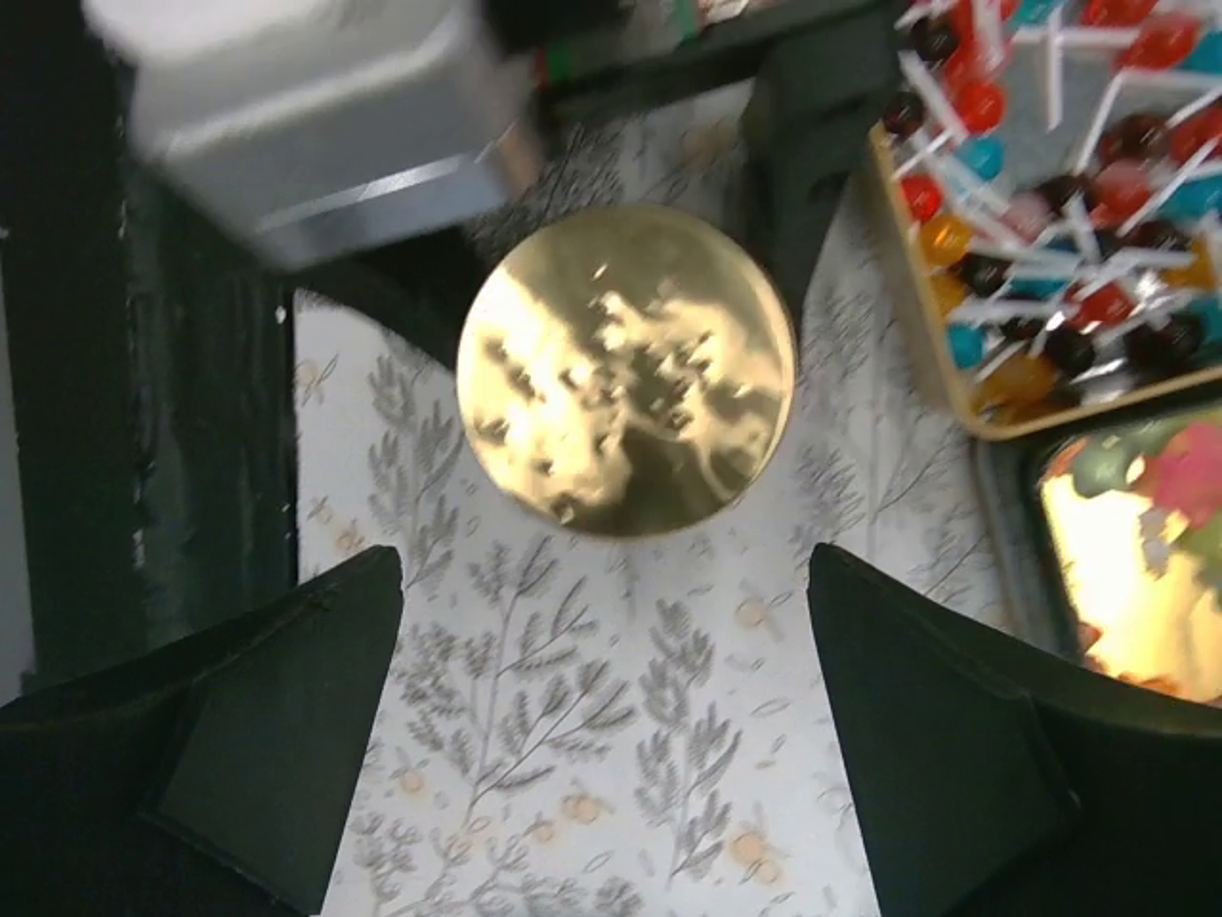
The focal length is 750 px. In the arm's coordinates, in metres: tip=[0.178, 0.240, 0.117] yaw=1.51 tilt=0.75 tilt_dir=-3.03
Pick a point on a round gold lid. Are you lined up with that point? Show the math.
Round gold lid: at (625, 352)
Where the gripper would land if lowered vertically: (631, 524)
Error right in the picture ≈ -0.002 m
Error up in the picture ≈ 0.042 m
Picture right, in the arm's axes = (cos(yaw), sin(yaw)) = (cos(1.51), sin(1.51)) = (0.061, 0.998)
Picture up, in the arm's axes = (-sin(yaw), cos(yaw)) = (-0.998, 0.061)
Move = error right × picture right + error up × picture up = -0.002 × (0.061, 0.998) + 0.042 × (-0.998, 0.061) = (-0.042, 0.001) m
Goal = tip + move = (0.178, 0.240) + (-0.042, 0.001) = (0.136, 0.241) m
Distance to move = √((-0.042)² + 0.001²) = 0.042 m
Lined up (within 0.02 m)? 0.042 ≥ 0.02, so no
